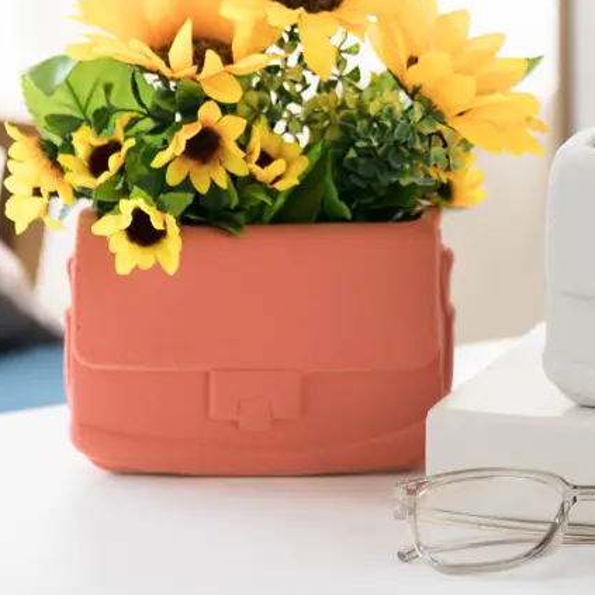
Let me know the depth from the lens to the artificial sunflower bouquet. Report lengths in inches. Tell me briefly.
Somewhere near 45.3 inches.
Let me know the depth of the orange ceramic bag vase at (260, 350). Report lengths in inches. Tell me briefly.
Somewhere near 46.1 inches.
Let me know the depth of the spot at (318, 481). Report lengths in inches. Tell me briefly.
Somewhere near 46.3 inches.
